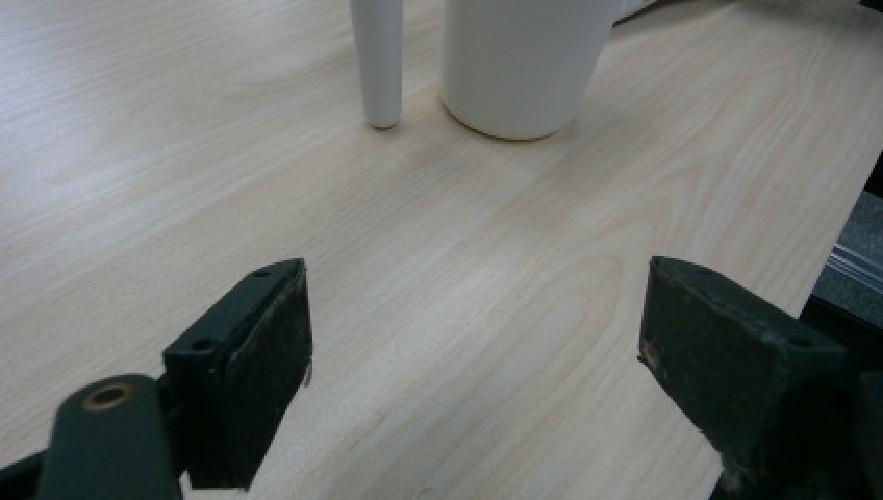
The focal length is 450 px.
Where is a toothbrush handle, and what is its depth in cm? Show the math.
Location: (375, 57)
Opposite edges: (359, 64), (400, 64)
Span in the image = 400 - 359 = 41 px
Actual span: about 1.7 cm
Distance = focal length * actual span / span in the image = 450 * 1.7 / 41 = 18.7 cm
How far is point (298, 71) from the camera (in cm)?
23.6
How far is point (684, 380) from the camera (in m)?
0.083
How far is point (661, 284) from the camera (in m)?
0.091
